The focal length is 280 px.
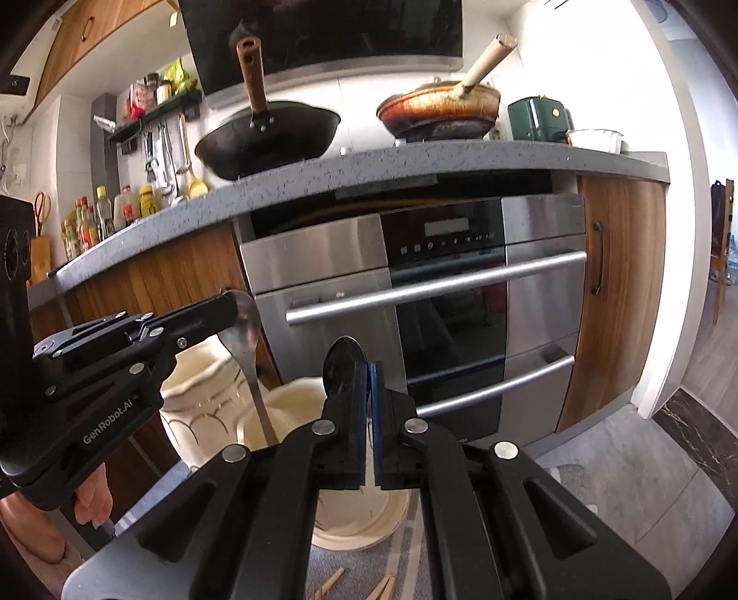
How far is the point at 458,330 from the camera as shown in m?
0.444

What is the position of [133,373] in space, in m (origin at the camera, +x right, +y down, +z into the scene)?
(-0.085, 0.026, 0.076)

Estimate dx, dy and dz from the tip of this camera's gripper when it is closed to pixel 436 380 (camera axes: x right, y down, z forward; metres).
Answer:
(0.123, 0.099, 0.344)

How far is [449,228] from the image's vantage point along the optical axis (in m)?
0.390

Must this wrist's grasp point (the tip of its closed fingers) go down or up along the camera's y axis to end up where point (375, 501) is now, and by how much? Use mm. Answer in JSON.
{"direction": "down", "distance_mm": 90}

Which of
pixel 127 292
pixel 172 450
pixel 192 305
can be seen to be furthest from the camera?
pixel 172 450

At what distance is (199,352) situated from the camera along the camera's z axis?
203mm

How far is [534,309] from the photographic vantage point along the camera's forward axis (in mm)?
448

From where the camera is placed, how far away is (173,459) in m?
0.492

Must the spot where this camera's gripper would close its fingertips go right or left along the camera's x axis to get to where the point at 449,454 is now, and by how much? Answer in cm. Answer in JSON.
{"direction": "right", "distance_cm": 2.1}

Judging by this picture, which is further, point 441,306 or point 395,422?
point 441,306

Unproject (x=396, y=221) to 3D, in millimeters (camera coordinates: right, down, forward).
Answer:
(43, -112, 379)

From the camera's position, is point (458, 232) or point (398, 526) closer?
point (398, 526)

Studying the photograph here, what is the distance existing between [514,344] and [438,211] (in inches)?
11.05

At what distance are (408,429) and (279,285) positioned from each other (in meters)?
0.348

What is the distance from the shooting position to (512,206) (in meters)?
0.384

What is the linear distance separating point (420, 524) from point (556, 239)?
0.474 metres

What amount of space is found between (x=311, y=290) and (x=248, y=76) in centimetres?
34.1

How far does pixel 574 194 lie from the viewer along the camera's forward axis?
387 mm

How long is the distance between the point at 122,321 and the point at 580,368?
0.771m

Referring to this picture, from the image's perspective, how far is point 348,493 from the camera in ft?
0.432

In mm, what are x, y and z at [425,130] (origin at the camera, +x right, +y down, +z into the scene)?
(134, -388, 547)

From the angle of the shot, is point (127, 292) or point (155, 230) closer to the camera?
point (155, 230)

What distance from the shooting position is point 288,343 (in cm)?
42.2

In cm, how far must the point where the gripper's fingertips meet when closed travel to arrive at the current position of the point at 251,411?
9.1

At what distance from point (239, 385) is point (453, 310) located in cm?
34.4

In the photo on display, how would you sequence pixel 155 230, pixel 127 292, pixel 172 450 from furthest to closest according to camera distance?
pixel 172 450
pixel 127 292
pixel 155 230
